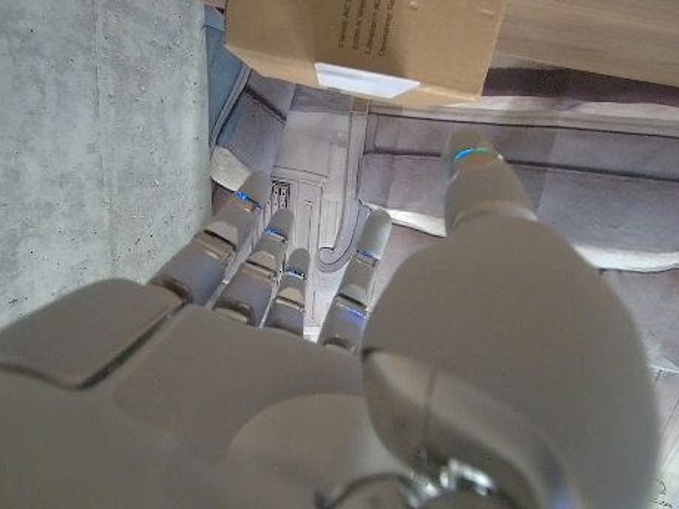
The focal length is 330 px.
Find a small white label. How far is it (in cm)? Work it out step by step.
Location: (355, 80)
Edge pixels: (316, 73), (406, 90)
Span in the image = √((406 - 316)² + (90 - 73)²) = 92 px
Physical span ≈ 5.8 cm
Depth = focal length · physical span / span in the image = 330 · 5.8 / 92 = 20.8 cm
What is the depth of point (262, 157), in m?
0.53
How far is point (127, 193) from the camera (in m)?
0.45
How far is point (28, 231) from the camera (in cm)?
33.8
